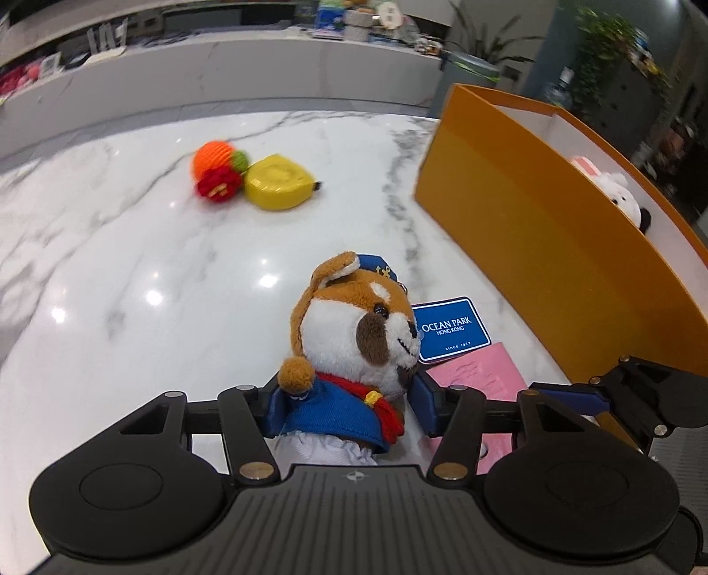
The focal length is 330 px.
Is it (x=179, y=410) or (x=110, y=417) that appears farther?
(x=110, y=417)

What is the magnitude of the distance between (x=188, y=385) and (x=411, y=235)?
0.20m

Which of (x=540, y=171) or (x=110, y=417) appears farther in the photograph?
(x=540, y=171)

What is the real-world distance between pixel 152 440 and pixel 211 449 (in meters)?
0.09

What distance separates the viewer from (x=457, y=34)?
1.40 m

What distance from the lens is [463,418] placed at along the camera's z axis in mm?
83

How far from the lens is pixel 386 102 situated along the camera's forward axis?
1477mm

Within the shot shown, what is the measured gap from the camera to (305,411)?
0.11 meters

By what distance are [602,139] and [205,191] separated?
16.21 inches

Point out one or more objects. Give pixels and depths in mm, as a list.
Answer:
- marble table [132, 274]: 186 mm
- yellow tape measure [278, 182]: 237 mm
- white plush [620, 198]: 238 mm
- raised marble counter [221, 75]: 1106 mm
- open orange box [553, 231]: 183 mm
- blue Ocean Park tag [452, 330]: 197 mm

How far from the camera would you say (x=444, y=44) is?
4.722ft

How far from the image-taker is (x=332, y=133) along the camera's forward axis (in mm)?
340

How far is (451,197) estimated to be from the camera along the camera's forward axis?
25.1 centimetres

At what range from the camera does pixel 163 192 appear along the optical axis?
0.24 metres

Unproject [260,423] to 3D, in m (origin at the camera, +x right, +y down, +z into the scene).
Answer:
(-0.030, 0.040, 0.097)

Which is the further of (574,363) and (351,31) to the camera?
(351,31)

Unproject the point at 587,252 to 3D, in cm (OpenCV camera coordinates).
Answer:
(14.3, -2.7, 16.6)

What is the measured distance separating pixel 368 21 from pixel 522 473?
5.670 feet
